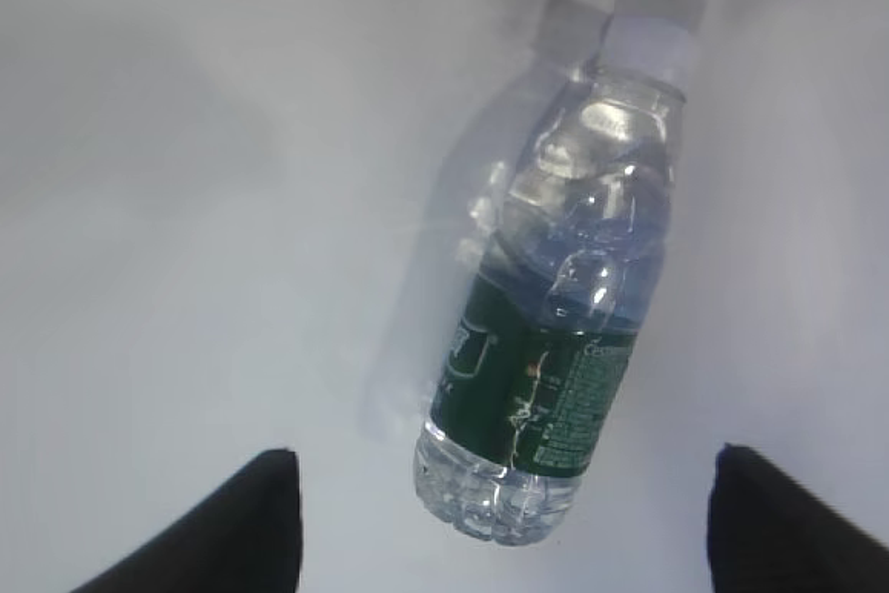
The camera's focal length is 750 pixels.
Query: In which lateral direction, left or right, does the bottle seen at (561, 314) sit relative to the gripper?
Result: Right.
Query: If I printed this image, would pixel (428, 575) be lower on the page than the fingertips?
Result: Yes.
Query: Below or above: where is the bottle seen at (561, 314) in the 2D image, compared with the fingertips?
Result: Above.
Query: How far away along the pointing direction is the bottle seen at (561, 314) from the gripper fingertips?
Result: 119 millimetres.
